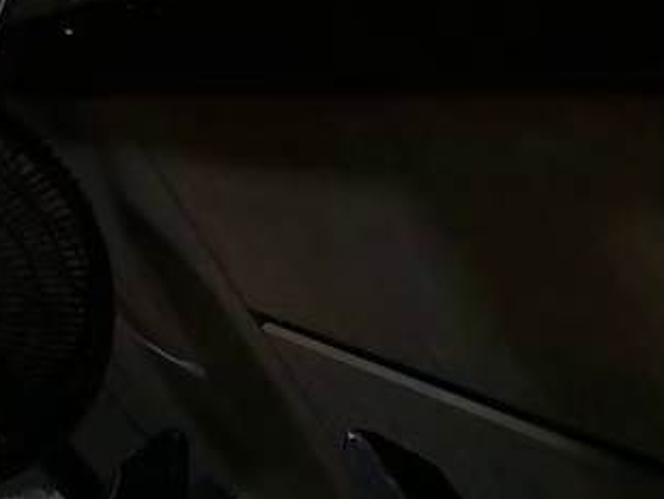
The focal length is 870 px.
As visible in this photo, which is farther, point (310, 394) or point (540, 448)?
point (310, 394)

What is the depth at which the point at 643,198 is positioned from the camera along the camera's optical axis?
0.261m

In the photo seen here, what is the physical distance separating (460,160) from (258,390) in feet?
1.440

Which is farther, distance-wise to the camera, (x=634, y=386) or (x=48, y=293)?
(x=48, y=293)

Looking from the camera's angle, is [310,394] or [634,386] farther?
[310,394]

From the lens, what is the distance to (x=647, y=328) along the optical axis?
0.296 m

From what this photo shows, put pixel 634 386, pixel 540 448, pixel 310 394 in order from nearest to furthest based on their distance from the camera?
1. pixel 634 386
2. pixel 540 448
3. pixel 310 394

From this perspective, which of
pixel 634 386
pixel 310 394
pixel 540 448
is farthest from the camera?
pixel 310 394

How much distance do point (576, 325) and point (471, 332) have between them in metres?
0.065

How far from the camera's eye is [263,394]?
0.715 m

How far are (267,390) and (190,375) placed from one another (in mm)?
187

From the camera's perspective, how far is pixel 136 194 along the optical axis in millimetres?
603

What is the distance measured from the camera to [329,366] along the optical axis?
1.783ft

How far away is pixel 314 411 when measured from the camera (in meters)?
0.636

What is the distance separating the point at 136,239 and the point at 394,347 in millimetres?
299

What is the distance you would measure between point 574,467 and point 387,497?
32.3 cm

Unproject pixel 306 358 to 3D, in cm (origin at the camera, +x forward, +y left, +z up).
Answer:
(57.1, 1.8, -7.2)

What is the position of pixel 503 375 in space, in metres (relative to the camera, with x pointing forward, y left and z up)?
(0.387, -0.073, -0.055)

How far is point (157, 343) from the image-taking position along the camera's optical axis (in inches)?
34.45

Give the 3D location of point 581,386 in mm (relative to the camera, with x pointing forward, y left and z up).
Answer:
(347, -95, -53)

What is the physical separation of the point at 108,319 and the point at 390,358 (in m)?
0.324

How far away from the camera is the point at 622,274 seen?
28.8 centimetres

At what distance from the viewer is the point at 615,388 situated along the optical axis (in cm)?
33.1
